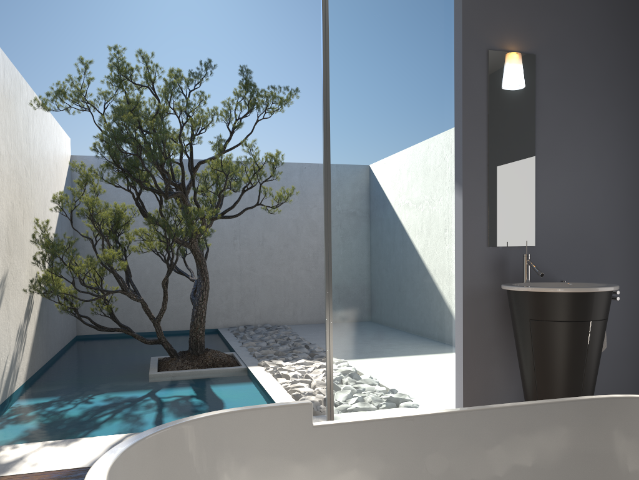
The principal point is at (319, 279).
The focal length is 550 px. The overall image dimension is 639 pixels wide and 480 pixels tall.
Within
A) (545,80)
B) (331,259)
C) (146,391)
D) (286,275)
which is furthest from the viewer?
(286,275)

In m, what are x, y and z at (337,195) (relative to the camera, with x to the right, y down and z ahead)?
(0.11, -0.53, 3.46)

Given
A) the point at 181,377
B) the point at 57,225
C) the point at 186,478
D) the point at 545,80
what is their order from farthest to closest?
the point at 57,225 > the point at 181,377 > the point at 545,80 > the point at 186,478

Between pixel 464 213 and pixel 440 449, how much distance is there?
6.84ft

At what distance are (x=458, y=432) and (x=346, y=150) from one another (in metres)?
2.11

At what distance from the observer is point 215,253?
9.04 metres

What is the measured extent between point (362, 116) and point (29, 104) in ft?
11.6

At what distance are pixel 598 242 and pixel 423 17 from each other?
6.39 feet

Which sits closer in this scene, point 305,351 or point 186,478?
point 186,478

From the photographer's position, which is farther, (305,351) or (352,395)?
(305,351)

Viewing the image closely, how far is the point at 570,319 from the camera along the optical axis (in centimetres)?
305

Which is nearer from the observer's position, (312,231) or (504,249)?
(504,249)

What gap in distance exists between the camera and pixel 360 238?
3.51 meters

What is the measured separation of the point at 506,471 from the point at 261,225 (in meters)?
7.68

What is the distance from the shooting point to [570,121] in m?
3.77

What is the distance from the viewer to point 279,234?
933 centimetres

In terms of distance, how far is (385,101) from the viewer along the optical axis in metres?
3.52

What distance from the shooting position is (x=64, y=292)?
589cm

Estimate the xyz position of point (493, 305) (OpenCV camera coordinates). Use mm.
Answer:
(1153, 171, 3661)

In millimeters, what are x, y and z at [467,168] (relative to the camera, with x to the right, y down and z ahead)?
(959, -721, 3570)

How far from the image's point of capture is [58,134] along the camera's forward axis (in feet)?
24.4

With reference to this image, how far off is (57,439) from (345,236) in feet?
7.81

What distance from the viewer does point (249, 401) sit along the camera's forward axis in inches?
184
